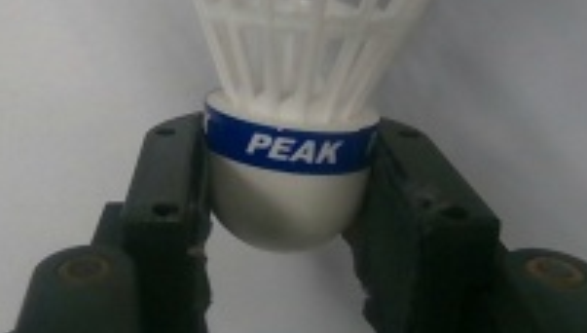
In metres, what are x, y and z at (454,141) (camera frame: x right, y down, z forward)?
(0.034, -0.006, 0.143)

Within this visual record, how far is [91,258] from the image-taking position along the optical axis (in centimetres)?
6.9

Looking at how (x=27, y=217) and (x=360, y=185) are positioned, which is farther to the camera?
(x=27, y=217)

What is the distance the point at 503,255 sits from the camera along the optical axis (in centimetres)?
7.6

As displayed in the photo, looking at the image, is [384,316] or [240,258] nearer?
[384,316]

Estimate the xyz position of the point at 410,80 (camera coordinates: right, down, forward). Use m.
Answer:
(0.025, -0.019, 0.142)

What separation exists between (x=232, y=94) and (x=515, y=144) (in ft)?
0.293

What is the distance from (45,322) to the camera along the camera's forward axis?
0.192ft

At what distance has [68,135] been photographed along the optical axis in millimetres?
140

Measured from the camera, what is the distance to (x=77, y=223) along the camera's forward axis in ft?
0.465

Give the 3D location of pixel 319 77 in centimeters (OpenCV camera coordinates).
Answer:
(0.3, -1.0, 7.0)

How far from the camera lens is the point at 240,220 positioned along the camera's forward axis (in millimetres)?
80

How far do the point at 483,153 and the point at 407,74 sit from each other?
2.4cm

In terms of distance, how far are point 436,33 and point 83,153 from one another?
83 millimetres

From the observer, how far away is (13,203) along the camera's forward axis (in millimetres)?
141

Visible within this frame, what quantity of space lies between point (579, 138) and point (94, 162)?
10.6cm

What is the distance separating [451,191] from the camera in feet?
0.256

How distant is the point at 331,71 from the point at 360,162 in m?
0.013

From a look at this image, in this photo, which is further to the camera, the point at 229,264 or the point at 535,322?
the point at 229,264

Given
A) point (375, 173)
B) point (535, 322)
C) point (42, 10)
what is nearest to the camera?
point (535, 322)

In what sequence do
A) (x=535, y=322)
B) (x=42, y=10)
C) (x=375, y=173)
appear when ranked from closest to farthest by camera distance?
(x=535, y=322)
(x=375, y=173)
(x=42, y=10)

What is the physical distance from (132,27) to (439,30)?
0.067 metres

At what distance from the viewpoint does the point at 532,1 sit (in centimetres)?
14.1
